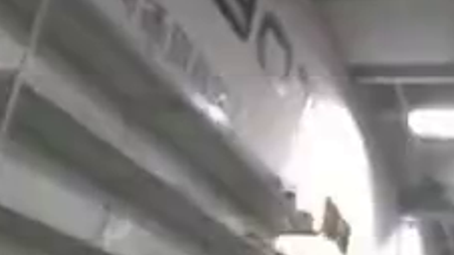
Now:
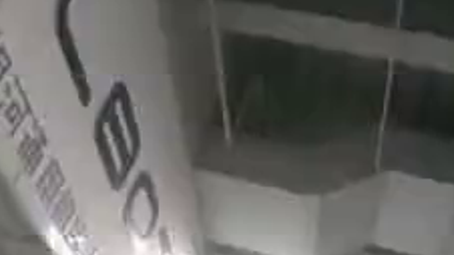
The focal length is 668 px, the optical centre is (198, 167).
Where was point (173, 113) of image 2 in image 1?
out of view
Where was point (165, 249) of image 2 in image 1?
[307, 86]
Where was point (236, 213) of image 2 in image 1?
[370, 31]
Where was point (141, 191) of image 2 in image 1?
[269, 34]
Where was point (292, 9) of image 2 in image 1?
out of view
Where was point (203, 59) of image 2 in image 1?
out of view
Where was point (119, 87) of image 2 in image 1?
out of view
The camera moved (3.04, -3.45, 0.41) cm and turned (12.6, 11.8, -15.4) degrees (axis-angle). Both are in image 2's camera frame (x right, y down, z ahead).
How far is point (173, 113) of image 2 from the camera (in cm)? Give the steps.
In image 1: out of view, so can't triangulate
Depth by eye ≈ 471.7 cm
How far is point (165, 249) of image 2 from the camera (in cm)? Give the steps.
In image 1: (307, 86)
Lens distortion: small
Without the rotation = (307, 86) rotated by (-12.6, -11.8, 15.4) degrees = (167, 245)
Disparity in y = 245 − 249 = -4 px, too small to triangulate
Depth by eye ≈ 528.5 cm
